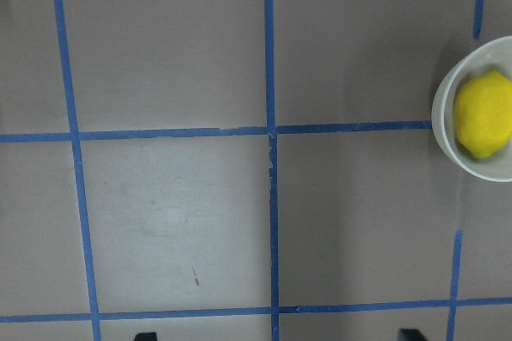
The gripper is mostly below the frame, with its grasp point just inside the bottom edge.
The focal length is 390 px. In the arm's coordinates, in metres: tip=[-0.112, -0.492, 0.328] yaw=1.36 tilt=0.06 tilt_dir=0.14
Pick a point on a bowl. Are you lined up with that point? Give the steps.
Bowl: pixel (493, 55)
Going straight down, the gripper lands at: (251, 199)
Offset right in the image ≈ 0.276 m
Offset up in the image ≈ 0.163 m
Image right, in the arm's axes = (cos(yaw), sin(yaw)) = (cos(1.36), sin(1.36)) = (0.209, 0.978)
Image up, in the arm's axes = (-sin(yaw), cos(yaw)) = (-0.978, 0.209)
Move = offset right × image right + offset up × image up = 0.276 × (0.209, 0.978) + 0.163 × (-0.978, 0.209) = (-0.102, 0.304) m
Target = tip + move = (-0.112, -0.492) + (-0.102, 0.304) = (-0.214, -0.188) m
Distance to move = √((-0.102)² + 0.304²) = 0.321 m
Lined up (within 0.02 m)? 0.321 ≥ 0.02, so no
